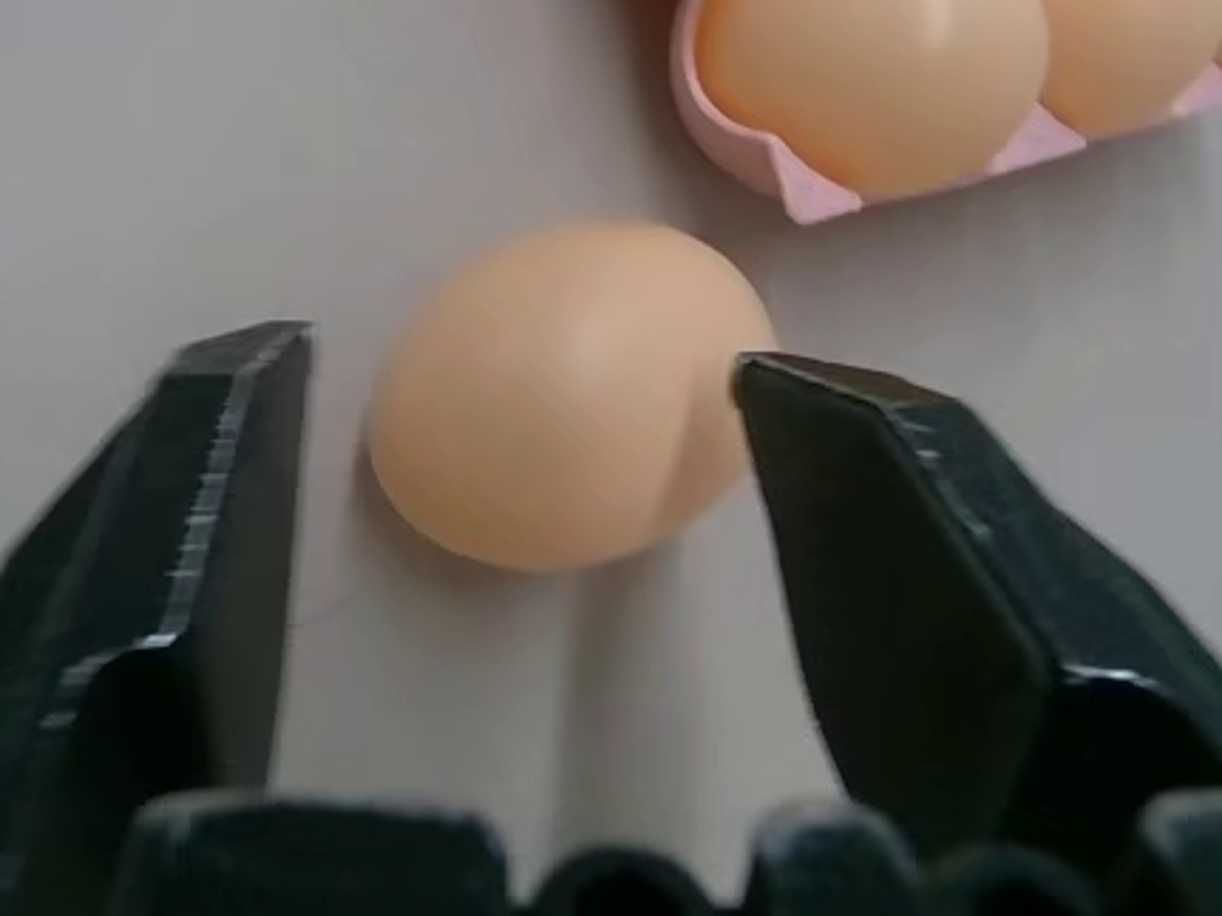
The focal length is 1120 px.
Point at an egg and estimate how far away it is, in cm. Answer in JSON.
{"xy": [554, 426], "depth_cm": 10.7}
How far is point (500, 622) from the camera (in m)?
0.127
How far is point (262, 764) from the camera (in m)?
0.076
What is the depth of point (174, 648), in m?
0.061
